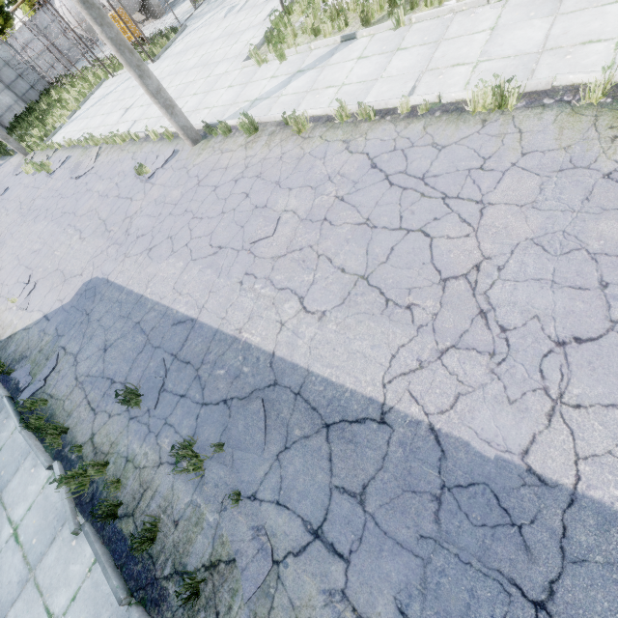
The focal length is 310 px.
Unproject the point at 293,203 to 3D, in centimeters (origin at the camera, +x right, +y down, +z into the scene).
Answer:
(-32, -211, 617)

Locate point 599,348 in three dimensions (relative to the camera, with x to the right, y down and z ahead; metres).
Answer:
(2.91, 0.39, 3.10)

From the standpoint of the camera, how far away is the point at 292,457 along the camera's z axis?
152 inches

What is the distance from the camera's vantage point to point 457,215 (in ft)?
14.7

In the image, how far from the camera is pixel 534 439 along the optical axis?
9.76 feet

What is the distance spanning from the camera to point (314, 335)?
179 inches

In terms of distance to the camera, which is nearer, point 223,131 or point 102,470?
point 102,470

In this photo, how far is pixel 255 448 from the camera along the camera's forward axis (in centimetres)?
409

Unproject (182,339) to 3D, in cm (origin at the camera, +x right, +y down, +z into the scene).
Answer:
(-231, 56, 565)

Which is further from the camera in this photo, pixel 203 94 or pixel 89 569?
pixel 203 94

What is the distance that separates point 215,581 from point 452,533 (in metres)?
2.70

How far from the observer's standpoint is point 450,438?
326cm

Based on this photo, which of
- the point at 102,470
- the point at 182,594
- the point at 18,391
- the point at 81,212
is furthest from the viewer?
the point at 81,212

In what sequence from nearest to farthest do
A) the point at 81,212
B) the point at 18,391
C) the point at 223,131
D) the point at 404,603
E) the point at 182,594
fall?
the point at 404,603 → the point at 182,594 → the point at 18,391 → the point at 223,131 → the point at 81,212

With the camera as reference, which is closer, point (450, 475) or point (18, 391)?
point (450, 475)

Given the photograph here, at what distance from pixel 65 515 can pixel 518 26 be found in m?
11.6

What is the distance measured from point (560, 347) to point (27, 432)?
29.4 ft

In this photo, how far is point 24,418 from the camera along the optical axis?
257 inches

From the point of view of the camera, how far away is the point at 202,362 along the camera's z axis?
5.20 meters

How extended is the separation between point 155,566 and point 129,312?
4.70 metres

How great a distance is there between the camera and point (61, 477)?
4.67 meters

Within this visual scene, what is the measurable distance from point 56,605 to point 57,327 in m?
5.76

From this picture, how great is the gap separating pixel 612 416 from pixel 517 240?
7.12 feet
